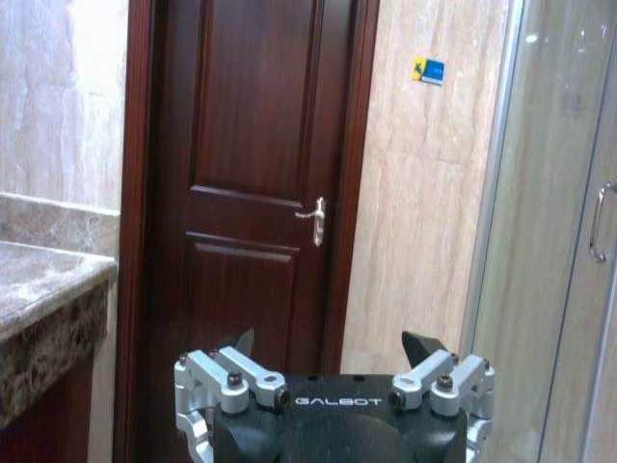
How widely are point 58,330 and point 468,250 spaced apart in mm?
1393

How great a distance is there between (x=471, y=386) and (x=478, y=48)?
1.336 m

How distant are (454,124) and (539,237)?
42.7cm

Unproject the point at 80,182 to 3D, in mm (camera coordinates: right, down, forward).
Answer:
(-801, -135, 1056)

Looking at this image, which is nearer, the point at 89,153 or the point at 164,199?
the point at 89,153

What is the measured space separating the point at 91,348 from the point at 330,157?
3.233ft

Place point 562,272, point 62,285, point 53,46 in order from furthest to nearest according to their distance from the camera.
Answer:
point 53,46, point 562,272, point 62,285

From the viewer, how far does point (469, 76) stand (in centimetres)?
120.8

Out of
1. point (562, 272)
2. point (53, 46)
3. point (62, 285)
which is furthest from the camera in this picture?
point (53, 46)

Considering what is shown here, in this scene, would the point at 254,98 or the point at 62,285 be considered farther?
the point at 254,98

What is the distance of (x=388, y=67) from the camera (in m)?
1.162

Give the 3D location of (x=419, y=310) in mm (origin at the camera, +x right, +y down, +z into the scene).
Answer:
(426, 226, 1261)

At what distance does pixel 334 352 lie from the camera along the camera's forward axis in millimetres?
1196

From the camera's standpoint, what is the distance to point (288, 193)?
124.9cm

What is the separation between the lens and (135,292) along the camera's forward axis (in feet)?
3.609

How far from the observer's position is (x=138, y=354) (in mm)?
1147

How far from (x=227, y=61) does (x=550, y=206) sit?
118.3 centimetres

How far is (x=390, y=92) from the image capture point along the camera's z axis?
1.170 m

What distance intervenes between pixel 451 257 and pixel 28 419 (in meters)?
1.424

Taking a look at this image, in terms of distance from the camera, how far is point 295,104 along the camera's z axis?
4.017ft

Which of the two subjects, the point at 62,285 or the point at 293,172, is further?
the point at 293,172

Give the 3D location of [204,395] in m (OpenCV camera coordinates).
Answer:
(-0.058, 0.064, 0.165)

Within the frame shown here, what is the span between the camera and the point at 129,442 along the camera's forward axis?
3.782ft
